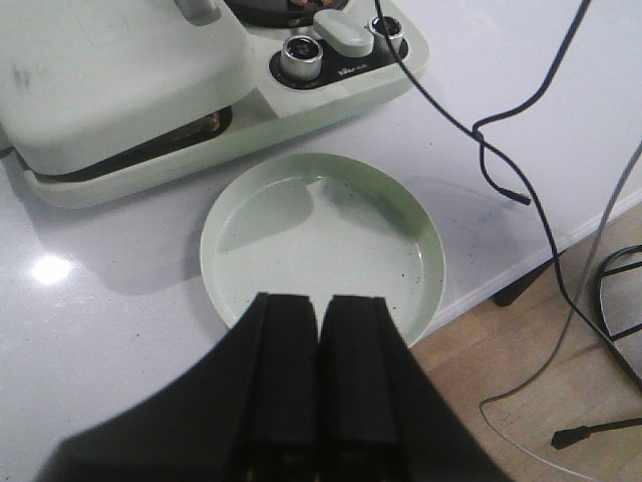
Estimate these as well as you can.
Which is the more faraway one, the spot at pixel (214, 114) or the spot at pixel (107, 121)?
The spot at pixel (214, 114).
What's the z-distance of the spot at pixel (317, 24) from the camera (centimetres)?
~39.8 centimeters.
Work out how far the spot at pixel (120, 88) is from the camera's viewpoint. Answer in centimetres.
~30.6 centimeters.
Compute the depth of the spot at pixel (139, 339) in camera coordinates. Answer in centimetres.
~33.5 centimeters.
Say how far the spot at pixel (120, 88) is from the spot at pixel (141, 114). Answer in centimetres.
~1.9 centimeters.
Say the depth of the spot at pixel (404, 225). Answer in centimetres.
~41.0 centimeters.
